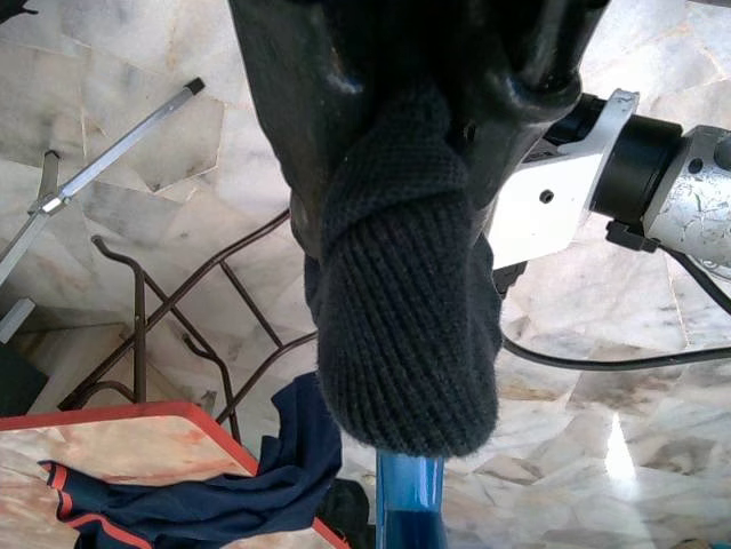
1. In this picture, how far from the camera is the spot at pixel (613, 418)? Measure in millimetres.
Estimated at 1486 mm.
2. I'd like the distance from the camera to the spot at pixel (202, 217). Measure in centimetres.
Looks like 112.7 cm.
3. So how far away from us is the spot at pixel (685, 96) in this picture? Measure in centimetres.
Looks like 85.0 cm.
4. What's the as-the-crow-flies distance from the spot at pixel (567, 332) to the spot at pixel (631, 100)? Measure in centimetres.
It comes to 116.8 cm.
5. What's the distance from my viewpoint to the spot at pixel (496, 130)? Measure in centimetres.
Somewhere near 6.5 cm.
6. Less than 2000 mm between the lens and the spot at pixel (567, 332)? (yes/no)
yes
